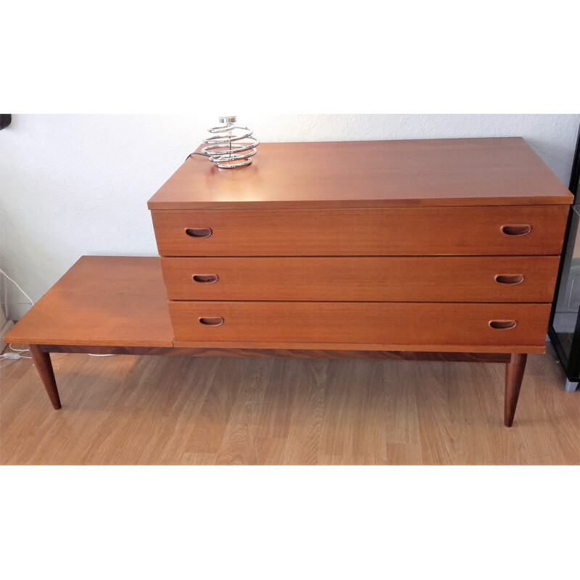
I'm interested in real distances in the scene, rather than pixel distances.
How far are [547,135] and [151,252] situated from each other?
144cm

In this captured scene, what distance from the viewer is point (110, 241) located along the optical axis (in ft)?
7.43

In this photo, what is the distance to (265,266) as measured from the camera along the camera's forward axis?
1.62 meters

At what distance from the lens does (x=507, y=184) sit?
1528 millimetres

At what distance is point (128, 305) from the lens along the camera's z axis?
195 centimetres

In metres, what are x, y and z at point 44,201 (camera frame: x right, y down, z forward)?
(-0.92, -0.33, 2.22)

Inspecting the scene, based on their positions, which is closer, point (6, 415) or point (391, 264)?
point (391, 264)

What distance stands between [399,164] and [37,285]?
5.03 feet

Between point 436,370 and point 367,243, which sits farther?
point 436,370

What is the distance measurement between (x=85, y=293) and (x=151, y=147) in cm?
55

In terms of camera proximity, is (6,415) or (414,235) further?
(6,415)

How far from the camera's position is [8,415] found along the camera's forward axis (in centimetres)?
200

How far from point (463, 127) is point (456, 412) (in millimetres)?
911

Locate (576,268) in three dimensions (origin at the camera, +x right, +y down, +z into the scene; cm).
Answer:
(95, -7, 199)

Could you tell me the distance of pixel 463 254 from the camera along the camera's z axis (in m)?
1.55

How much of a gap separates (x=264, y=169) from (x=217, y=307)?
429mm

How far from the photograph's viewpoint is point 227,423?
191cm

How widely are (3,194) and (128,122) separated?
0.59 metres

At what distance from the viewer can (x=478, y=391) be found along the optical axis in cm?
196

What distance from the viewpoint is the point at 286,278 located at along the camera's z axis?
5.37ft

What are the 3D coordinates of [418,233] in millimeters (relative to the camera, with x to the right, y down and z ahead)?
(331, -145, 1530)
